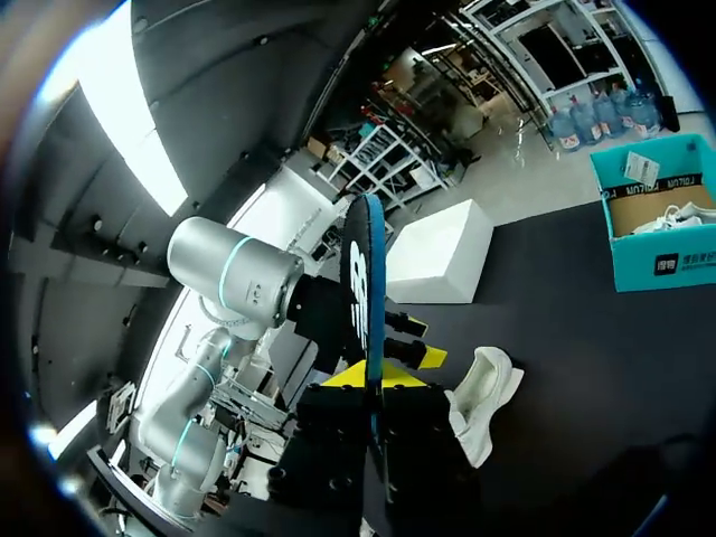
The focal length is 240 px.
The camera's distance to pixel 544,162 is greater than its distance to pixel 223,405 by thirty-two centimetres.
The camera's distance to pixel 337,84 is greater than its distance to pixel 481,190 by fifty-two centimetres.
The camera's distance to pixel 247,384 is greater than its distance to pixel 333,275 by one hundred fifty-eight centimetres.
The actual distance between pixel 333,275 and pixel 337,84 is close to three hundred fifty-one centimetres.
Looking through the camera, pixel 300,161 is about four hundred sixty-eight centimetres away.
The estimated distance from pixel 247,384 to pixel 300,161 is four hundred seventy-eight centimetres.
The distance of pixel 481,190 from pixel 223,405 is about three hundred fifty-five centimetres.
